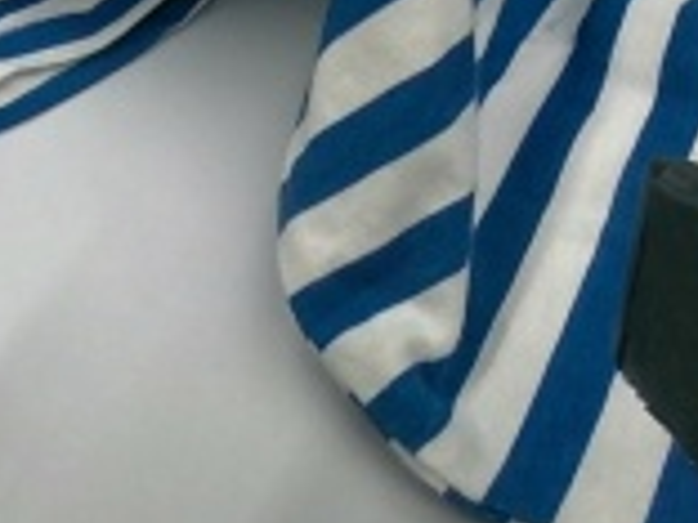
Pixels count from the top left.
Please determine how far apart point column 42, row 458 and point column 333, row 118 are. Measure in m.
distance from point column 42, row 458 to point column 333, row 118 is roughly 0.067 meters
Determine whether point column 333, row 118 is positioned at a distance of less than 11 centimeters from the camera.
Nope
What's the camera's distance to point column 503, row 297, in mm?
In this image, the depth of point column 503, row 297 is roughly 152 millimeters.
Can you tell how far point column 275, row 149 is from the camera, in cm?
Point column 275, row 149 lies at roughly 17.8 centimeters from the camera.
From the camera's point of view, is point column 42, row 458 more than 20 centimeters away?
Nope
